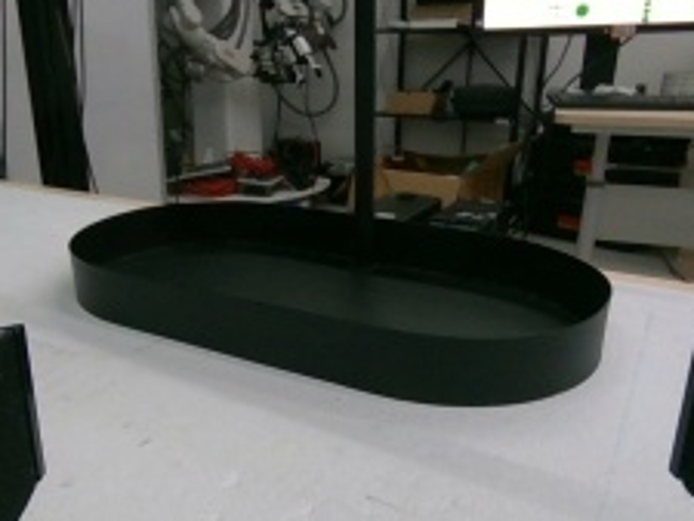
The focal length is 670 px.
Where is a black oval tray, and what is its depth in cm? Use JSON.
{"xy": [340, 349], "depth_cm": 27.7}
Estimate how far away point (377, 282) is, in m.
0.406
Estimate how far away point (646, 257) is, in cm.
241.1
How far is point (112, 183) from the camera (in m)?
2.730
